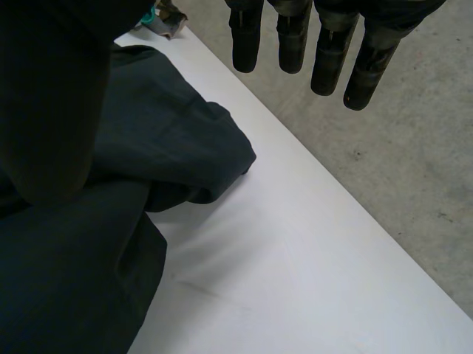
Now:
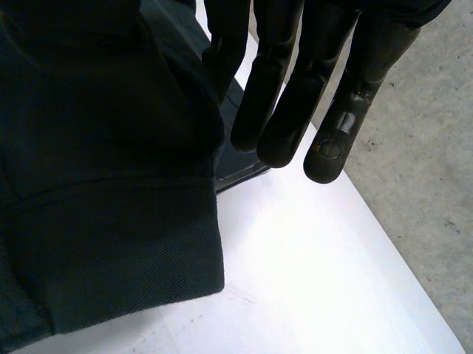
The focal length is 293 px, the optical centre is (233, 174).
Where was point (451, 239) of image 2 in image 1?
[446, 229]
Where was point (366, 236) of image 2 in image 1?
[362, 239]
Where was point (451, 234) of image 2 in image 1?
[446, 224]
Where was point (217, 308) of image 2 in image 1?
[220, 316]
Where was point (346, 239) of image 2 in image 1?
[339, 245]
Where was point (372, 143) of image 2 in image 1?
[357, 153]
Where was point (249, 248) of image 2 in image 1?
[244, 268]
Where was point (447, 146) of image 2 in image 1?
[423, 146]
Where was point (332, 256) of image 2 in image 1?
[323, 263]
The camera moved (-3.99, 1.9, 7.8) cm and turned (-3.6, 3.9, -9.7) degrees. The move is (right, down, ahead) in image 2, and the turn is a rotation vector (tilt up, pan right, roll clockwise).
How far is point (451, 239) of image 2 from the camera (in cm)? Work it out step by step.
Match in image 1: (446, 229)
Lens distortion: small
Without the rotation = (446, 229) rotated by (3.6, -3.9, 9.7) degrees = (405, 240)
Disparity in x = 405 − 451 = -46 px
Pixels from centre = 405 − 233 = 172 px
Depth = (focal length × move right − pixels from centre × move ahead) ÷ disparity = (293 × (-3.99) − 172 × 7.8) ÷ (-46) = (-1169.07 − 1341.6) ÷ (-46) = -2510.67 ÷ (-46) = 54.6 cm
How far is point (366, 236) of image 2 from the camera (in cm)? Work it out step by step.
Match in image 1: (362, 239)
Lens distortion: small
Without the rotation = (362, 239) rotated by (3.6, -3.9, 9.7) degrees = (327, 237)
Disparity in x = 327 − 366 = -39 px
Pixels from centre = 327 − 233 = 94 px
Depth = (focal length × move right − pixels from centre × move ahead) ÷ disparity = (293 × (-3.99) − 94 × 7.8) ÷ (-39) = (-1169.07 − 733.2) ÷ (-39) = -1902.27 ÷ (-39) = 48.8 cm
